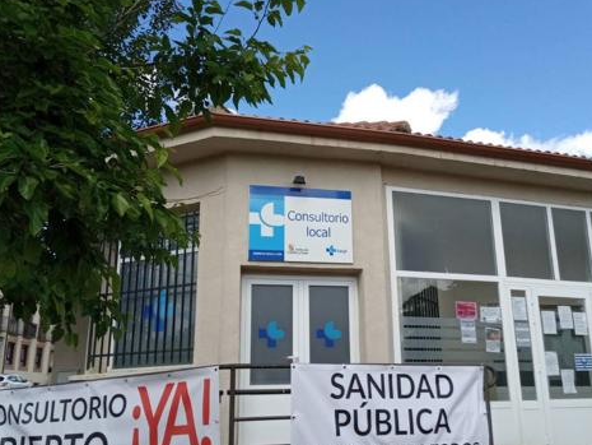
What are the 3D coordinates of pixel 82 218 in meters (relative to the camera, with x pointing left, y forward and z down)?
(1.15, 3.32, -0.02)

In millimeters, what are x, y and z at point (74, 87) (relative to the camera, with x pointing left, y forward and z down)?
(1221, 3419, -745)

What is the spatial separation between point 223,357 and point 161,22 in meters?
6.62

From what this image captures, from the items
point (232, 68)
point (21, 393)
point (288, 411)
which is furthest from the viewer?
point (288, 411)

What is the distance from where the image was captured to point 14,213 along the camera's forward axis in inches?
128

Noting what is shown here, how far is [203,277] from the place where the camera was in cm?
753

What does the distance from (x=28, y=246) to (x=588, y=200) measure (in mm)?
8482

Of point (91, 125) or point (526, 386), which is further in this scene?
point (526, 386)

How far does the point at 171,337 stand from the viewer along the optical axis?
25.2 feet

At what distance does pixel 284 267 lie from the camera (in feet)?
24.6

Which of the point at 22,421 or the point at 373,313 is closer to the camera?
the point at 22,421

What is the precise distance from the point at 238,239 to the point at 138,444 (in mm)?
3247

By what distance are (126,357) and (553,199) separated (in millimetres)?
6520

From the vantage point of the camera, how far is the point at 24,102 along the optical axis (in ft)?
10.8

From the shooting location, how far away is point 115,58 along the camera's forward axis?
5580 mm

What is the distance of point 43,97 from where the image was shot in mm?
3311

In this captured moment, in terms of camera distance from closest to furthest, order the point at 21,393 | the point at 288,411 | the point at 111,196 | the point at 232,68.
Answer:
the point at 111,196, the point at 232,68, the point at 21,393, the point at 288,411

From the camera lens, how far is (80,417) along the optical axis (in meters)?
4.83

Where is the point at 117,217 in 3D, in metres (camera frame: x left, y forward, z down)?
(1.02, 3.52, -0.03)

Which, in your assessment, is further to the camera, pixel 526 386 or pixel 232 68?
pixel 526 386

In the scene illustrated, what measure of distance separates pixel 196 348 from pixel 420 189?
3.70 meters

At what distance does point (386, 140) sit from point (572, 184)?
3.24 meters

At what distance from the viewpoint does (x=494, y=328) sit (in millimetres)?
8095
